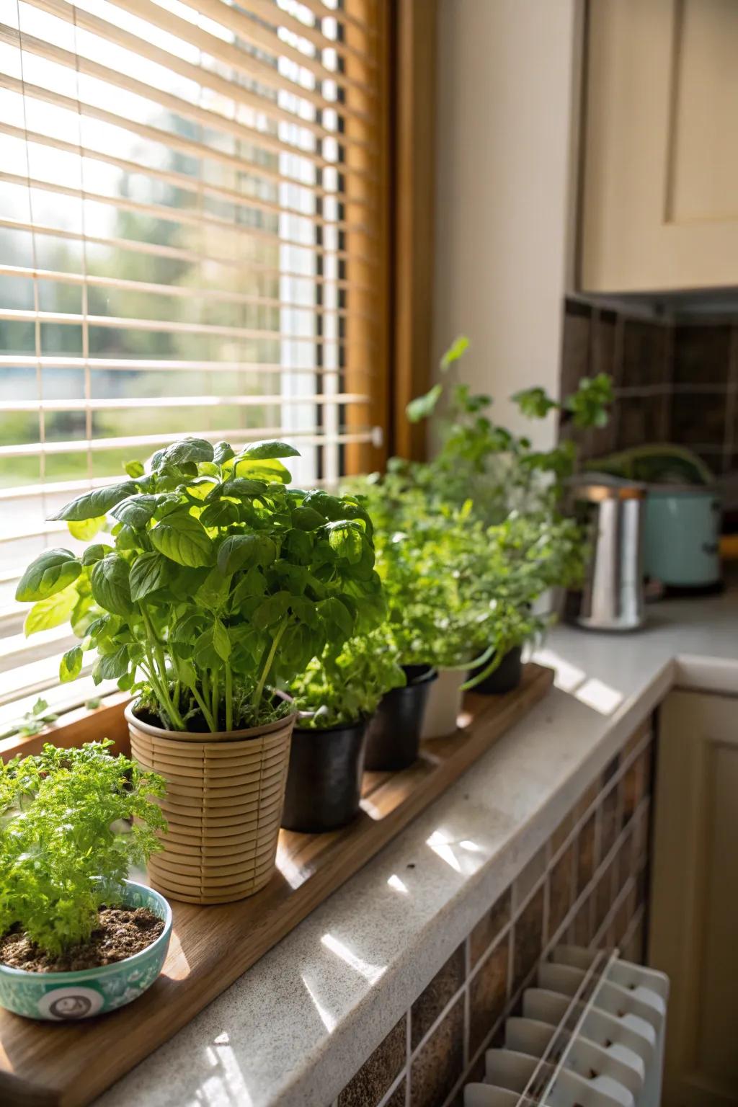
Input: What is the depth value of the stainless steel canister, in cm? Reply in plain English.
Output: Its depth is about 206 centimetres.
Input: Distance between the white plastic pot near column 442, row 704 and the black plastic pot near column 324, row 777 please
[cm] Reply in plain English.
Output: It's about 27 centimetres.
Input: Which is further into the scene, the black plastic pot near column 324, row 777 or the metal canister lid? Reply in plain English.
Output: The metal canister lid.
Input: The woven rattan pot near column 216, row 806 is it farther from camera than the white plastic pot near column 442, row 704? Answer yes or no.
Output: no
